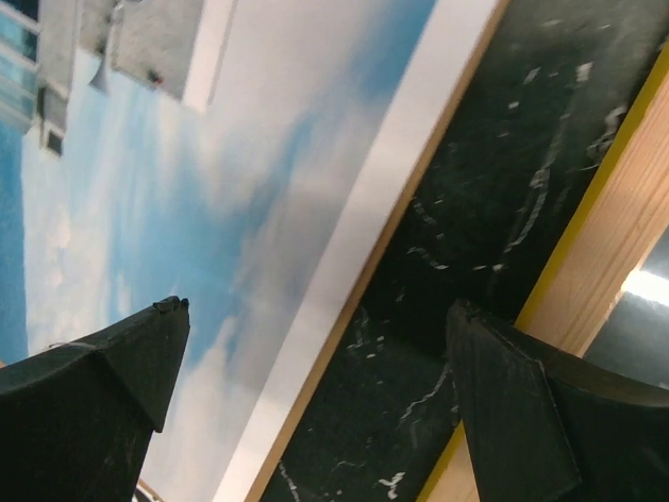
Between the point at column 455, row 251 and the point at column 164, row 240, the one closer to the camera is the point at column 455, row 251.
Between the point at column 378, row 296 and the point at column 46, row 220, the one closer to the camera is the point at column 378, row 296.
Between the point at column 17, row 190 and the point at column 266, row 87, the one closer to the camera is the point at column 266, row 87.
